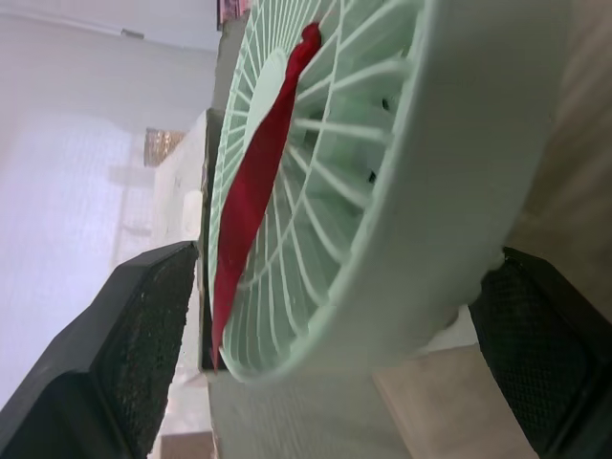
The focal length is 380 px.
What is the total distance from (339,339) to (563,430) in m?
0.042

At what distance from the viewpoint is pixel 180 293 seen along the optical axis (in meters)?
0.091

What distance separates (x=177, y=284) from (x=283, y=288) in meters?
0.029

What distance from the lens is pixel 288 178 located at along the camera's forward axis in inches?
3.63

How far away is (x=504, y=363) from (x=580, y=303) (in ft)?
0.066

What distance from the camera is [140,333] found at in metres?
0.067

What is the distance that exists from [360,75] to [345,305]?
0.124ft

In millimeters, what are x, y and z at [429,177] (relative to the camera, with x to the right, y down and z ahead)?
(17, -7, 52)

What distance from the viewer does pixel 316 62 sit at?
0.284 feet

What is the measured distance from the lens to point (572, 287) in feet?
0.235

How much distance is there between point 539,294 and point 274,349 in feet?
0.169

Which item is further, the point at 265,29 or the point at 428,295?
the point at 265,29

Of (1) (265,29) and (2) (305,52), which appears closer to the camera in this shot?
(2) (305,52)

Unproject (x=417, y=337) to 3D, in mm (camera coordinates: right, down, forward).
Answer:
(21, 20, 70)

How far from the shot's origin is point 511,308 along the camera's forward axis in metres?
0.076

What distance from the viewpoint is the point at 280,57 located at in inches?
4.71

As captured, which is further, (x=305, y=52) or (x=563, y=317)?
(x=305, y=52)

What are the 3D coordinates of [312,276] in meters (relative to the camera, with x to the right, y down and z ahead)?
(0.001, 0.008, 0.066)

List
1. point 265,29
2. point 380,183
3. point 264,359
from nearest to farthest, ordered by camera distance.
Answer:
point 380,183
point 264,359
point 265,29

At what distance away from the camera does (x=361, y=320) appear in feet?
0.209

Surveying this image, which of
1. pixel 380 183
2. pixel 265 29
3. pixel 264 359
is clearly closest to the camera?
pixel 380 183

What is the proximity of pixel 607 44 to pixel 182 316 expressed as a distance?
0.421ft

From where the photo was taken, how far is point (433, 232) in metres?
0.056
